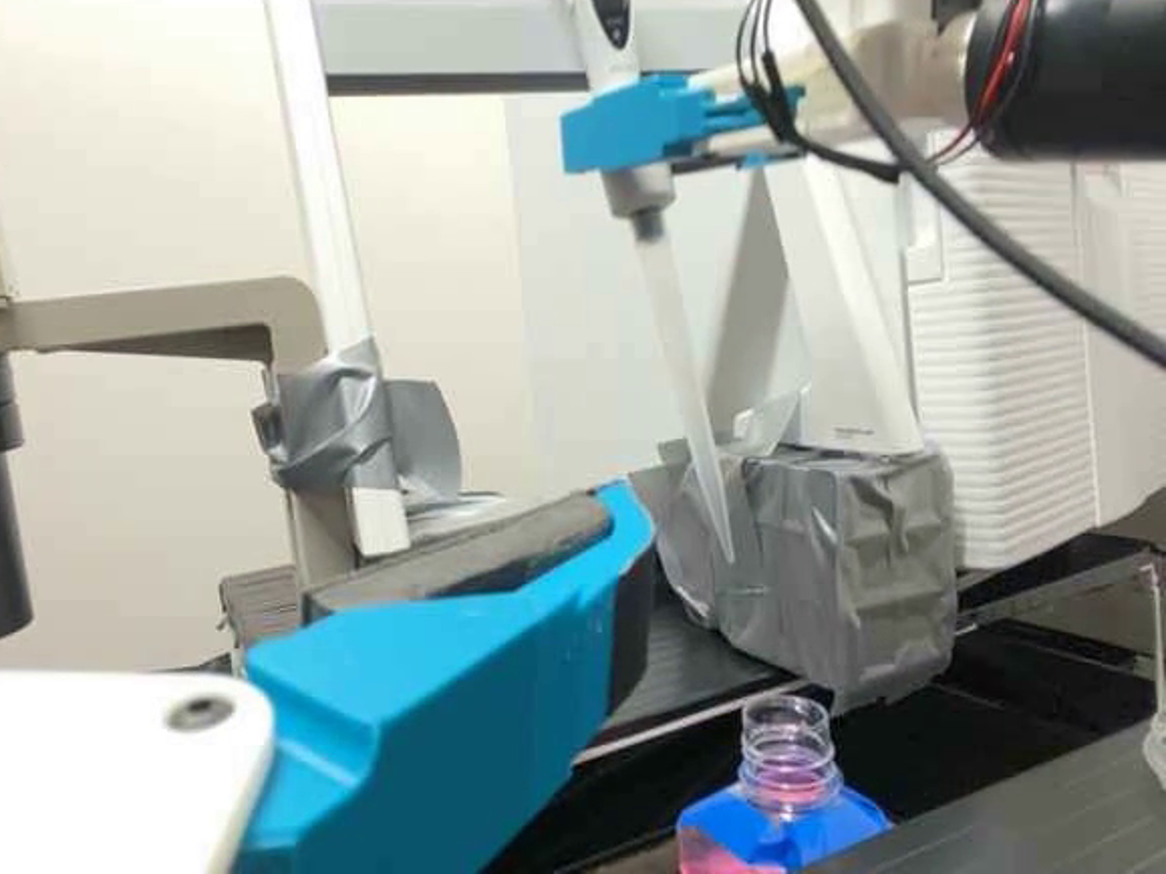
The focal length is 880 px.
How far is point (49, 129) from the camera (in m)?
1.012
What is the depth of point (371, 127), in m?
1.074
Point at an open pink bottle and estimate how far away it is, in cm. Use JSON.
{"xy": [784, 794], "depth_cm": 35.0}
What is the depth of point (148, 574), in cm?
110.9
